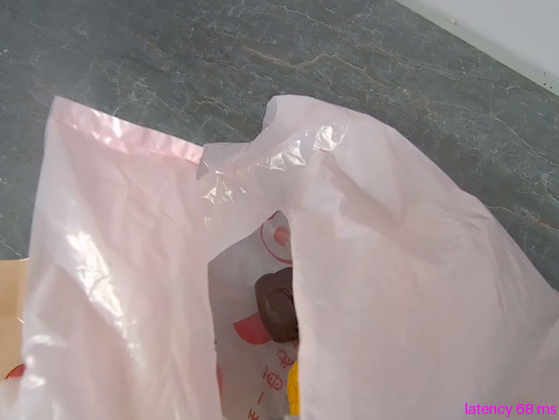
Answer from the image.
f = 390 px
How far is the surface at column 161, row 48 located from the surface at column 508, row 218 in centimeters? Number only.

45.5

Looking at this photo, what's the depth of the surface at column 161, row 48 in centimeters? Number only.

51.5

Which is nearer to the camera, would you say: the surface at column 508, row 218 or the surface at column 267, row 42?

surface at column 508, row 218

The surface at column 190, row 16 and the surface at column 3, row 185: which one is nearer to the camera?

surface at column 3, row 185

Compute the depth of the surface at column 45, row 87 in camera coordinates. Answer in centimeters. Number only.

49.6

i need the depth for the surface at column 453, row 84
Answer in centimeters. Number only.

47.0

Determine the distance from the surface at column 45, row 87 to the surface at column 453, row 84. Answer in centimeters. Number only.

50.5

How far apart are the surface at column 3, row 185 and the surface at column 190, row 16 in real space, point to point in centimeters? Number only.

30.7

